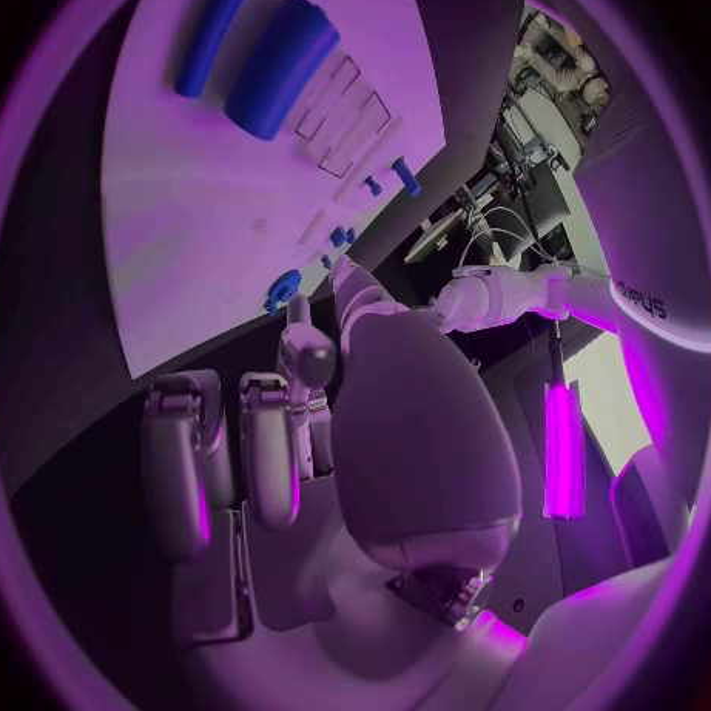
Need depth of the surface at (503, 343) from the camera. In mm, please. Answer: 2562
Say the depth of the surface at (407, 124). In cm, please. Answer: 17.3
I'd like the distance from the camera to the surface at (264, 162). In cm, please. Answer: 12.1
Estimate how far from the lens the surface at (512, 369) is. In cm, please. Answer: 233.5
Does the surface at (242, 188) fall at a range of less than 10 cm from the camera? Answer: no
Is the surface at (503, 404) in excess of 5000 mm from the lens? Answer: no
